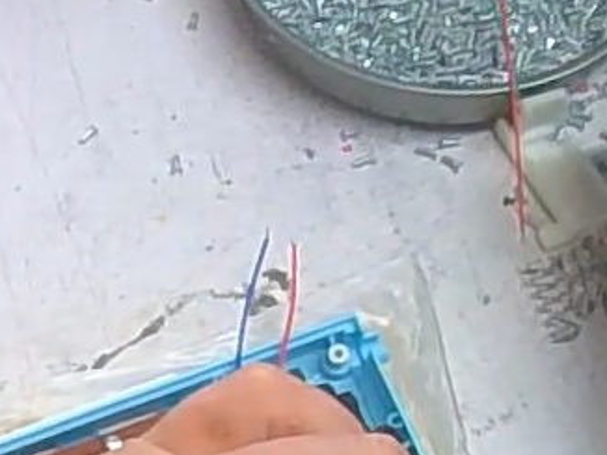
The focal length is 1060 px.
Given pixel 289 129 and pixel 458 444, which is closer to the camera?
pixel 458 444

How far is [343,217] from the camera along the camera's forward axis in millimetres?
307

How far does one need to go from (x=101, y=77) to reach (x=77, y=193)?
0.133ft

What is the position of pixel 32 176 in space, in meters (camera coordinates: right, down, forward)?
(-0.080, -0.015, 0.310)

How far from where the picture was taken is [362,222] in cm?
30.6

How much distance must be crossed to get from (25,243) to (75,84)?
55 millimetres

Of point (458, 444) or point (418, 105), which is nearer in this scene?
point (458, 444)

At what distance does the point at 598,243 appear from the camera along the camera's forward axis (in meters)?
0.298

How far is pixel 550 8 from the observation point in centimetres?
32.3

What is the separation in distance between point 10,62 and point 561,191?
0.567 feet

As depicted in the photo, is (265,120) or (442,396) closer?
(442,396)

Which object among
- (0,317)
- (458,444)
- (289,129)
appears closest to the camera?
(458,444)

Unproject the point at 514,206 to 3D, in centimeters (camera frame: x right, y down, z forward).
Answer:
(6.0, -0.6, 30.8)

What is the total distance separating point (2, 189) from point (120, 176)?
0.035 m

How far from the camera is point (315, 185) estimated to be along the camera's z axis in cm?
31.3

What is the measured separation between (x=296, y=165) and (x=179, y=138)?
0.036m

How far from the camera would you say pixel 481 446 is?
0.278m

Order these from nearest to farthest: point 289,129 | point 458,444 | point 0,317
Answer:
1. point 458,444
2. point 0,317
3. point 289,129

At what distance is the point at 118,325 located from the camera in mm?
290

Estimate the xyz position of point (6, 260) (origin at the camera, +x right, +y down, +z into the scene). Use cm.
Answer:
(-8.5, 0.9, 29.8)

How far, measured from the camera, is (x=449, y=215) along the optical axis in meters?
0.309

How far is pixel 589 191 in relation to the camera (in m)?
0.309

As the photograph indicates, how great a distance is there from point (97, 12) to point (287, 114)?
0.073 metres
